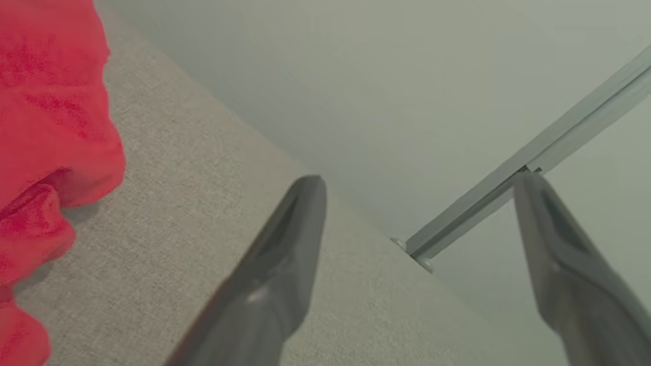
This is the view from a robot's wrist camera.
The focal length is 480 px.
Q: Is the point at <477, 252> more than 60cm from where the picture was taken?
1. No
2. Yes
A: 2. Yes
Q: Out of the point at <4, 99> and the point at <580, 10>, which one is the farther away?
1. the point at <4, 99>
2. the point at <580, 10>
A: 2. the point at <580, 10>
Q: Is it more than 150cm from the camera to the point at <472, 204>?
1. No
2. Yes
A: 1. No
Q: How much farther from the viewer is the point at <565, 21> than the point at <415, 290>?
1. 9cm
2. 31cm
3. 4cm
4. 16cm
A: 4. 16cm
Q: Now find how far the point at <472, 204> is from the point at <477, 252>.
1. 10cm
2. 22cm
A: 1. 10cm
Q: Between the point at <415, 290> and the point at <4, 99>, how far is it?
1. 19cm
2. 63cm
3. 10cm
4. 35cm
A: 4. 35cm
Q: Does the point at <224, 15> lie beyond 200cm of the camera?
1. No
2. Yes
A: 1. No
